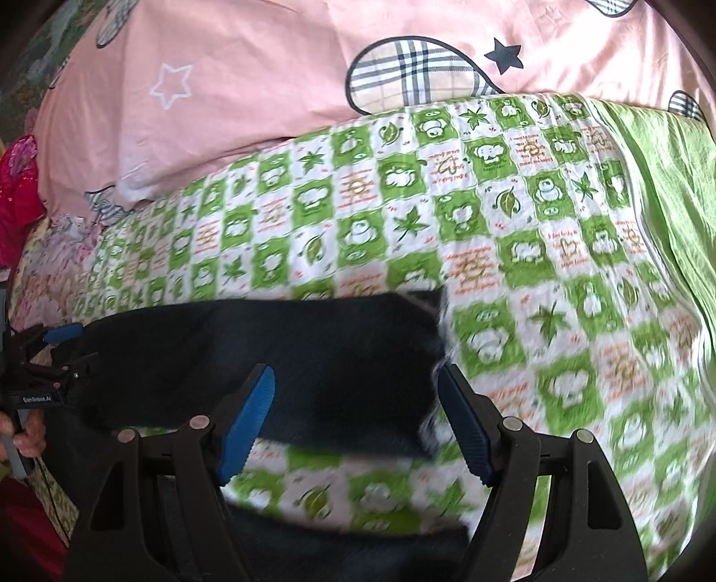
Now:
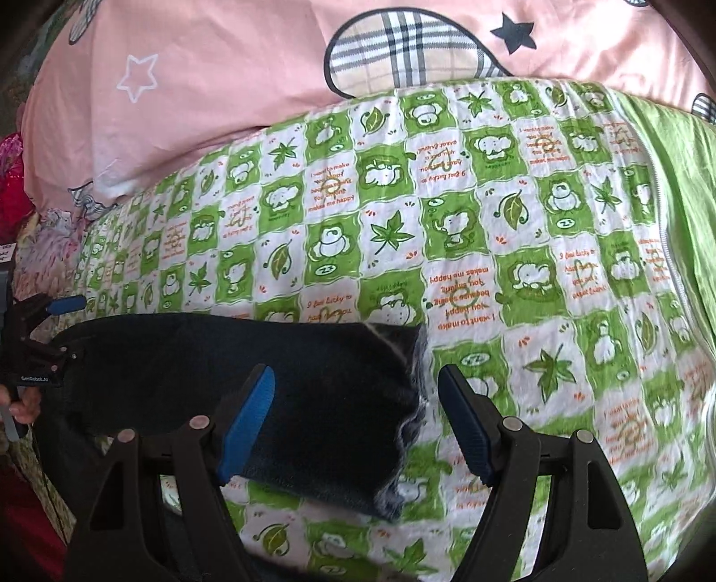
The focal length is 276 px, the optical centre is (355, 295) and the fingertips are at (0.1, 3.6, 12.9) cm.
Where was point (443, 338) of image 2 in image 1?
[460, 300]
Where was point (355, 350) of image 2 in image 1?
[387, 315]
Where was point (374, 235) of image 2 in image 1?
[396, 226]
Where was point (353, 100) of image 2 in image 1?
[370, 116]
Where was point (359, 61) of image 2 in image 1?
[375, 82]
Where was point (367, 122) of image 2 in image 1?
[385, 135]
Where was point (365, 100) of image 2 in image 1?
[381, 116]
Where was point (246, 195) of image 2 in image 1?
[279, 196]
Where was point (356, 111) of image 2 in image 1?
[375, 125]
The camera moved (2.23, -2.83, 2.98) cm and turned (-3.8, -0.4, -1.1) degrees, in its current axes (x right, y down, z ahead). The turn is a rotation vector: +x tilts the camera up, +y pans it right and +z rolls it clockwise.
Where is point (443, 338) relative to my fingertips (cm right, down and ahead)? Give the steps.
Same point in image 1: (460, 300)
Lens distortion: small
Corrected for the turn = (460, 300) rotated by (3.8, 0.4, 1.1) degrees = (462, 284)
Shift in y = 284 - 338 = -54 px
Pixels from centre = 284 - 295 = -11 px
Depth = (focal length * move down - pixels from centre * move ahead) / shift = (276 * (-2.83) - (-11) * 2.98) / (-54) = (-781.08 - (-32.78)) / (-54) = -748.3 / (-54) = 13.9 cm
Right of the camera ≈ 4.6 cm
Down from the camera ≈ 2.2 cm
From the fingertips = (right, down, depth) - fingertips = (4.6, 2.2, 13.9) - (0.1, 3.6, 12.9) = (4.5, -1.4, 1.0) cm
Would the fingertips close on that exact spot? maybe
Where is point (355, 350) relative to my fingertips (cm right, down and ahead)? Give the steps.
Same point in image 1: (387, 315)
Lens distortion: small
Corrected for the turn = (387, 315) rotated by (3.8, 0.4, 1.1) degrees = (389, 297)
Shift in y = 297 - 350 = -53 px
Pixels from centre = 297 - 295 = 2 px
Depth = (focal length * move down - pixels from centre * move ahead) / shift = (276 * (-2.83) - 2 * 2.98) / (-53) = (-781.08 - 5.96) / (-53) = -787.04 / (-53) = 14.8 cm
Right of the camera = (x - centre x) * depth / focal length = (355 - 355) * 14.8 / 276 = 0.0 cm
Down from the camera = (y - centre y) * depth / focal length = (350 - 295) * 14.8 / 276 = 2.9 cm
From the fingertips = (right, down, depth) - fingertips = (0.0, 2.9, 14.8) - (0.1, 3.6, 12.9) = (-0.1, -0.7, 1.9) cm
Would the fingertips close on that exact spot? no
